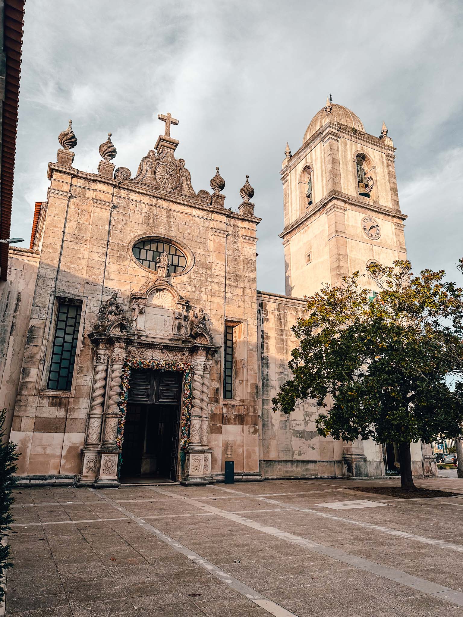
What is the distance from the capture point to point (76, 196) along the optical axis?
1828cm

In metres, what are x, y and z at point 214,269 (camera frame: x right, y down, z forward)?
(-0.84, -1.97, 20.62)

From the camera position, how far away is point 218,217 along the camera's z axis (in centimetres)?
2148

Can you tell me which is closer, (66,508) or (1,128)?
(1,128)

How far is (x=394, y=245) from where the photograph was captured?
89.7 ft

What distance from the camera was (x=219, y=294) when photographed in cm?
2036

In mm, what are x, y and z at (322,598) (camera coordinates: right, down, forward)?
(1152, 3663, 5207)

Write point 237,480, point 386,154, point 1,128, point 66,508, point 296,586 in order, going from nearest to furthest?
point 296,586
point 1,128
point 66,508
point 237,480
point 386,154

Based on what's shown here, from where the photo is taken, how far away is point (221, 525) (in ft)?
30.7

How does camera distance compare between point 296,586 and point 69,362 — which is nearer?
point 296,586

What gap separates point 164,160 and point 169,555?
1874 centimetres

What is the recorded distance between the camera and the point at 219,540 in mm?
7949

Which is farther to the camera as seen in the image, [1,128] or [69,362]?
[69,362]

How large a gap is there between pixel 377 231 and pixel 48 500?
2354 cm

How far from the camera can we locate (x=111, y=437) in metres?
15.7

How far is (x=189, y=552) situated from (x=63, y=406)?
1051cm

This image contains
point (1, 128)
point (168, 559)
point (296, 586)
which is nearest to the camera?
point (296, 586)

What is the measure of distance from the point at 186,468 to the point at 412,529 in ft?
32.4

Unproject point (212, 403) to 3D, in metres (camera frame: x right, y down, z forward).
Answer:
(-0.88, 4.29, 18.62)

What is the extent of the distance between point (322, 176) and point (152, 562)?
25970mm

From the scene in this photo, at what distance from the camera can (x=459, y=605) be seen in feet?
16.5

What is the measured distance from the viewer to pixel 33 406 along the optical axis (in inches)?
605

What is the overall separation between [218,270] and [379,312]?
27.1ft
